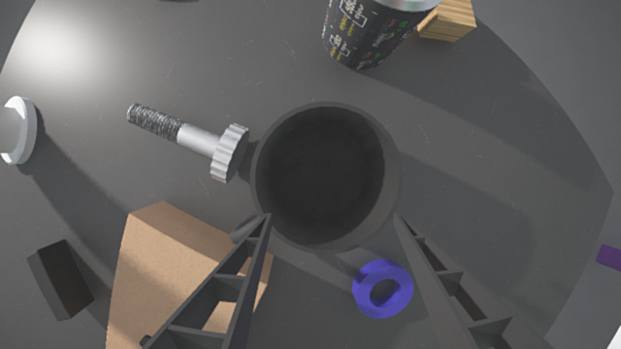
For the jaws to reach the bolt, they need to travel 10.3 cm left, 2.5 cm up and 7.6 cm forward.
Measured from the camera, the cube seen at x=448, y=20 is 19.7 cm away.
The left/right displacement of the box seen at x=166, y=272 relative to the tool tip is 12.2 cm left.
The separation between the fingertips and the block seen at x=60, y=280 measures 31.4 cm.
